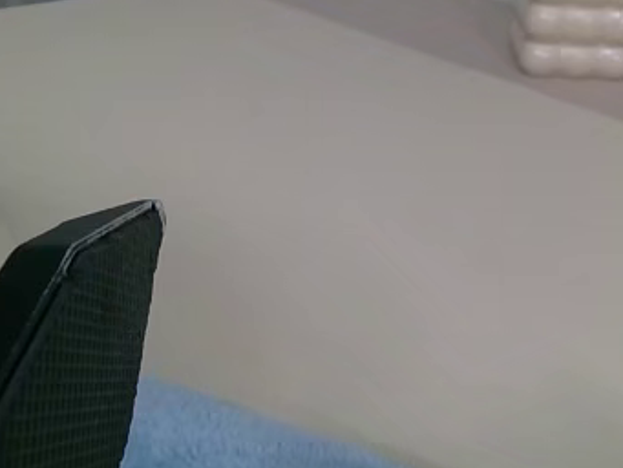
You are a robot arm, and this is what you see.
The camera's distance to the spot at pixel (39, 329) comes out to 3 inches.
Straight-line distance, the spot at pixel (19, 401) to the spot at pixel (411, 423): 7 inches.
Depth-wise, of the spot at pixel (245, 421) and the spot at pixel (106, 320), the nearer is the spot at pixel (106, 320).
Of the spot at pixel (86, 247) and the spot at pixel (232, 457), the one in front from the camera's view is the spot at pixel (86, 247).
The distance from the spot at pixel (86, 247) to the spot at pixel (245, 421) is 6 inches.
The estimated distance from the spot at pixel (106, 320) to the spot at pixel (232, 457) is 6 inches.
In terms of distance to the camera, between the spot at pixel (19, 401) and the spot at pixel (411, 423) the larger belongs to the spot at pixel (411, 423).
